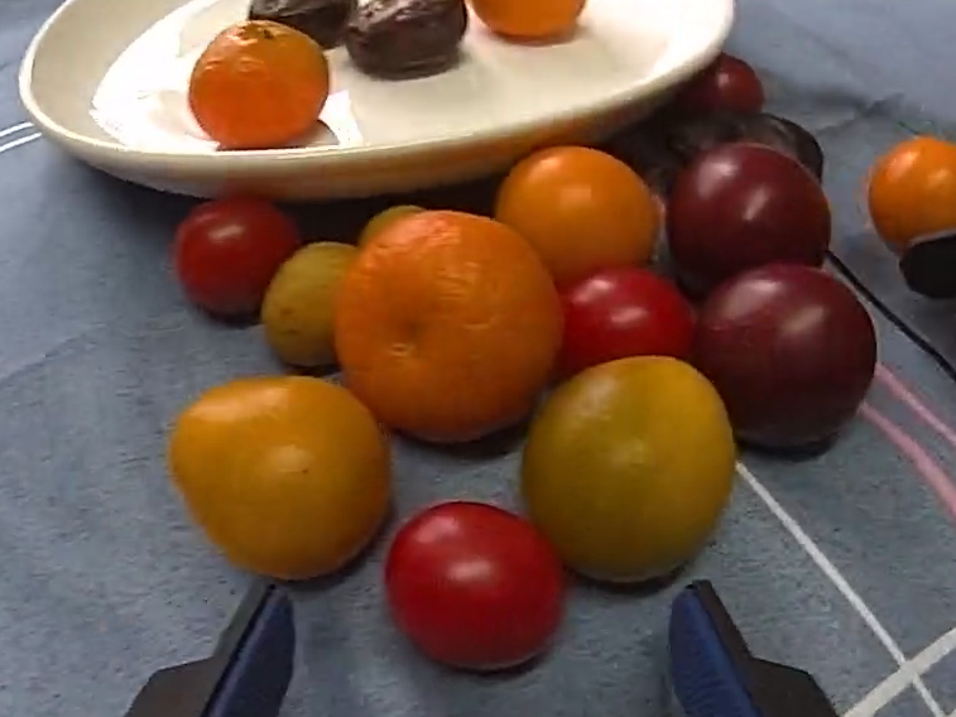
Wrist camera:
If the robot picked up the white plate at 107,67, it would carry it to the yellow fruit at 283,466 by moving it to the right in the frame.
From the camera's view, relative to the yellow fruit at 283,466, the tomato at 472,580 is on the right.
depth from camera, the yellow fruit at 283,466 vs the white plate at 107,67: closer
